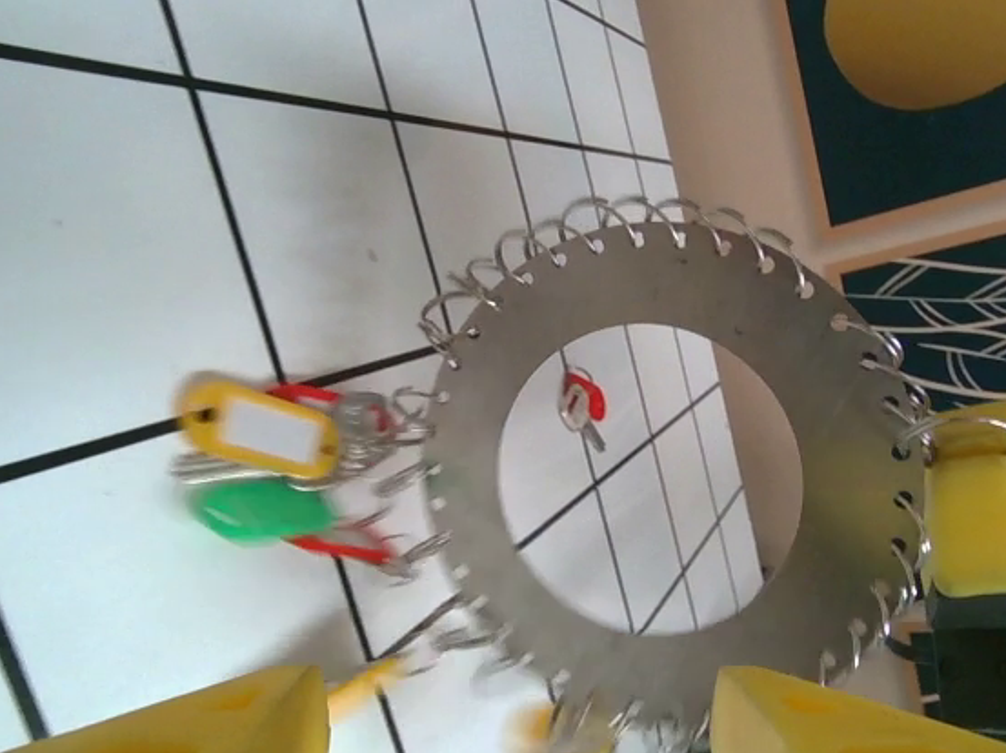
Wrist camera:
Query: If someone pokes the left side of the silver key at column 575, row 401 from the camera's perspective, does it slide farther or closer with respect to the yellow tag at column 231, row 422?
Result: farther
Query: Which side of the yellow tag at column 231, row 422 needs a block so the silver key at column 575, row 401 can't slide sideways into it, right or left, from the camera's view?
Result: right
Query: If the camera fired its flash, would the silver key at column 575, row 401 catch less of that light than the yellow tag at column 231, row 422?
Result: yes
